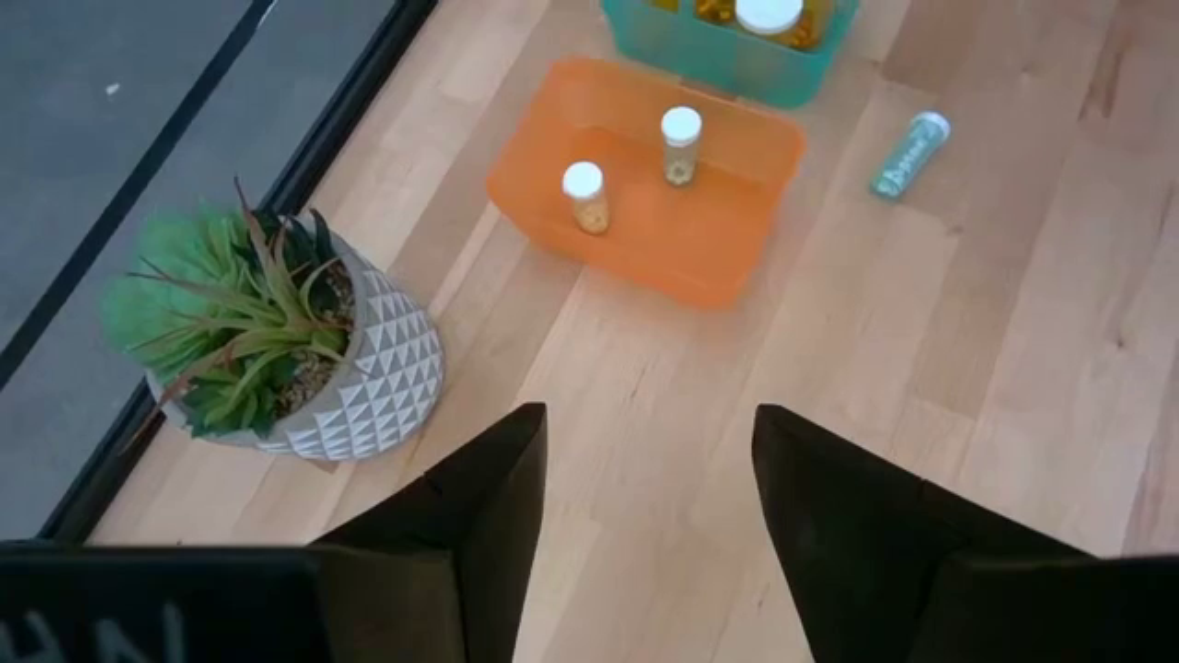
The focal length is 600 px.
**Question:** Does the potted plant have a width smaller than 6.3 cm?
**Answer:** no

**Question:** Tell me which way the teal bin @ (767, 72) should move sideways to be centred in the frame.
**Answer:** left

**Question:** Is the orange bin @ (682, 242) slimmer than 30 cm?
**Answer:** yes

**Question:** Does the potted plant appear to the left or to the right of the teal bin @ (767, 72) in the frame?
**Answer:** left

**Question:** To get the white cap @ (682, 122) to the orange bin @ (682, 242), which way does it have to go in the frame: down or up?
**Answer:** down

